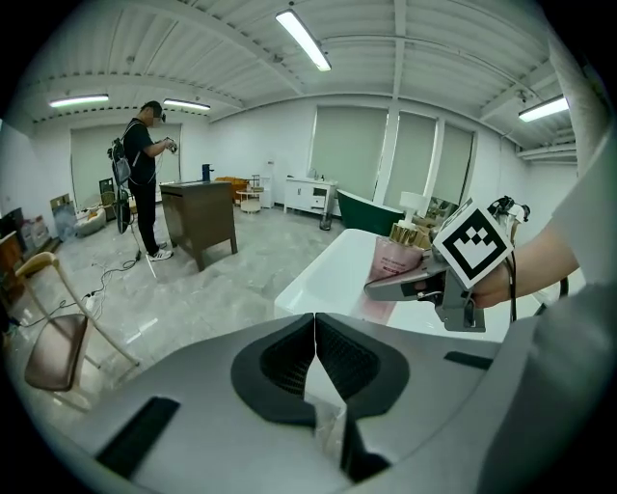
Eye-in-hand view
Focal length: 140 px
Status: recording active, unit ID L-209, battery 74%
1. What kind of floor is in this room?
Shiny grey, marble-look floor
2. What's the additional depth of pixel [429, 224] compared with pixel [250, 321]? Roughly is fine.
1.1 m.
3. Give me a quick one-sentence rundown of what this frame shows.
A wide fisheye view from a gripper in a bright room, with a second hand-held gripper bearing a black-and-white marker at right, a person in dark clothes standing at left, and various furniture around.
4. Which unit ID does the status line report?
The unit ID is L-209.
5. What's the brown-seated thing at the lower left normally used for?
It's a chair, used for sitting on.
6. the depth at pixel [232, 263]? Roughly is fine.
1.3 m.
